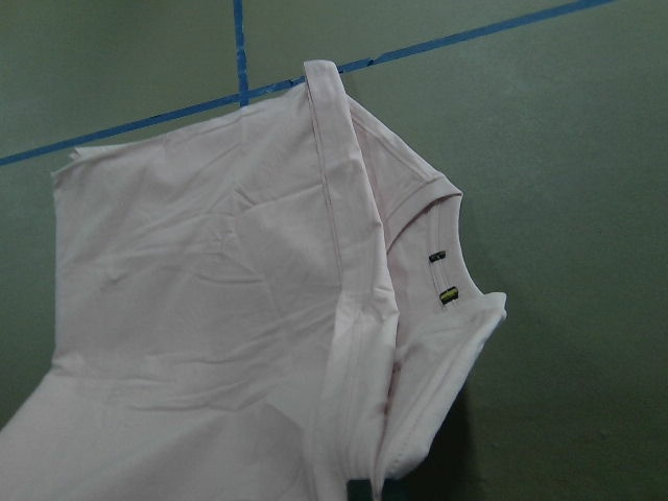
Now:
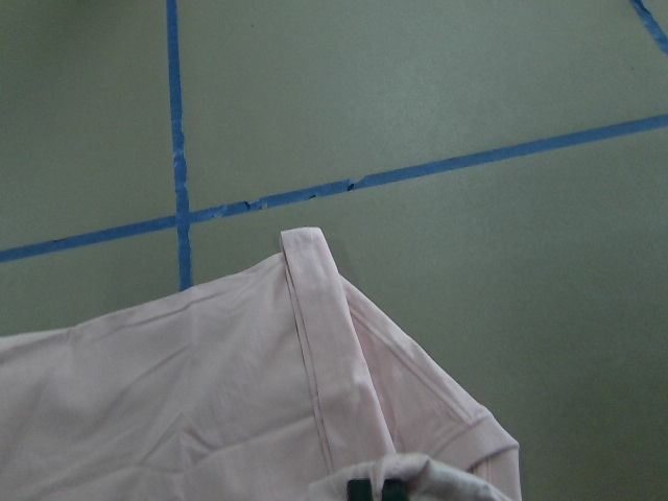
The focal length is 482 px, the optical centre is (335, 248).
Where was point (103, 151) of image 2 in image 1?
[186, 53]
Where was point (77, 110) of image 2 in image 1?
[166, 24]
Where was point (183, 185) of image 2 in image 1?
[243, 71]
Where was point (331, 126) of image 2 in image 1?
[357, 19]
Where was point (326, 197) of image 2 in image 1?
[350, 72]
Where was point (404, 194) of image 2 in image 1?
[412, 65]
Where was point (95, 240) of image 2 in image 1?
[181, 114]
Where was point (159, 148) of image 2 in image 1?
[226, 47]
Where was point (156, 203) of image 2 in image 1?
[224, 86]
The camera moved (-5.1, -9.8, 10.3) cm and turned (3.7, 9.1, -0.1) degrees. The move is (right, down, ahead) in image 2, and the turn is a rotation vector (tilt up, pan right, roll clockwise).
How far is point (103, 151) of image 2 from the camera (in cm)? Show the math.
Match in image 1: (186, 53)
Lens distortion: small
Without the rotation = (186, 53) rotated by (-3.7, -9.1, 0.1) degrees = (102, 77)
Parallax in y = 77 − 151 = -74 px
Pixels from centre = 77 − 248 = -171 px
Depth = (focal length × move down − pixels from centre × move ahead) ÷ parallax = (482 × (-9.8) − (-171) × 10.3) ÷ (-74) = (-4723.6 − (-1761.3)) ÷ (-74) = -2962.3 ÷ (-74) = 40.0 cm
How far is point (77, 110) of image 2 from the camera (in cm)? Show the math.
Match in image 1: (166, 24)
Lens distortion: small
Without the rotation = (166, 24) rotated by (-3.7, -9.1, 0.1) degrees = (81, 46)
Parallax in y = 46 − 110 = -64 px
Pixels from centre = 46 − 248 = -202 px
Depth = (focal length × move down − pixels from centre × move ahead) ÷ parallax = (482 × (-9.8) − (-202) × 10.3) ÷ (-64) = (-4723.6 − (-2080.6)) ÷ (-64) = -2643 ÷ (-64) = 41.3 cm
